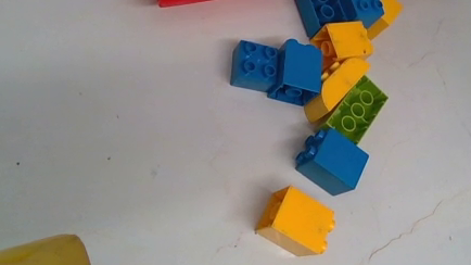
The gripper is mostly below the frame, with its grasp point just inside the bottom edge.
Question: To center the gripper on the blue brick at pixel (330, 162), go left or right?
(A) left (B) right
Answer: B

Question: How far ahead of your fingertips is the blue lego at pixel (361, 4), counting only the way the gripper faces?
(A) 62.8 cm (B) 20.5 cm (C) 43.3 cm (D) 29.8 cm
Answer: D

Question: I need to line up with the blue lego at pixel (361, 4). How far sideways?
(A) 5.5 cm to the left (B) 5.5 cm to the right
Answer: B

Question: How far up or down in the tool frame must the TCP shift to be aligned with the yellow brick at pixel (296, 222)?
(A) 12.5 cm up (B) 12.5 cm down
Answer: B

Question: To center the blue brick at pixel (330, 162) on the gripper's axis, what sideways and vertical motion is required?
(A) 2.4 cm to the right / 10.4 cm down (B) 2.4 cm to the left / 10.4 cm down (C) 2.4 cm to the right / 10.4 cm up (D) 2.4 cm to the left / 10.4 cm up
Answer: A

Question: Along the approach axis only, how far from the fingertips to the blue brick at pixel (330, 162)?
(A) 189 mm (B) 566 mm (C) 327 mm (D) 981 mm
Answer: A

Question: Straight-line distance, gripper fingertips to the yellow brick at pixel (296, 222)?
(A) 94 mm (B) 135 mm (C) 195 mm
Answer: C

